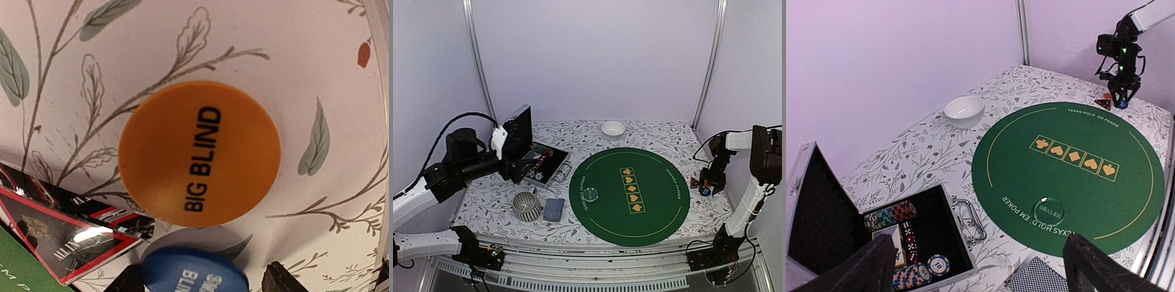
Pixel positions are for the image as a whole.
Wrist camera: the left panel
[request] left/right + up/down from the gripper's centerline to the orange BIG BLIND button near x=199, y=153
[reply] Move 0.1 inches to the left and 2.4 inches up to align with the orange BIG BLIND button near x=199, y=153.
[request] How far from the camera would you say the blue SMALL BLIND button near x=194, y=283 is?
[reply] Close to 3.5 inches.
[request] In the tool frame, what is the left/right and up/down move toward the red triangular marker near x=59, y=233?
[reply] Slide 2.1 inches to the left and 1.3 inches up.
